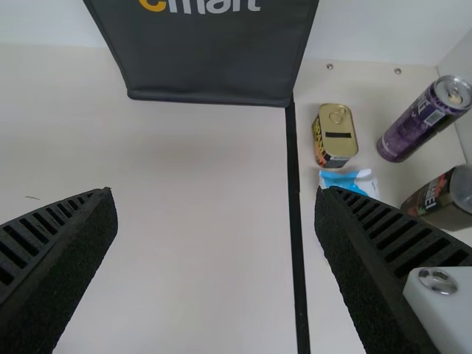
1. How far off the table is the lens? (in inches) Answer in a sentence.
It's 17.2 inches up.
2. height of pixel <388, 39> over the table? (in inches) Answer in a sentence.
Its height is 2.2 inches.
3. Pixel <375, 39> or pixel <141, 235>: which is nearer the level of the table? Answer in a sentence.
Pixel <141, 235> is lower.
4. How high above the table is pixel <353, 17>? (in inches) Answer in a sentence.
Its height is 3.7 inches.
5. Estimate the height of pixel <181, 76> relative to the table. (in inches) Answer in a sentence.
It's 2.3 inches up.
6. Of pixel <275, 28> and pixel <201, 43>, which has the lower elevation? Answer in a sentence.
It's pixel <201, 43>.
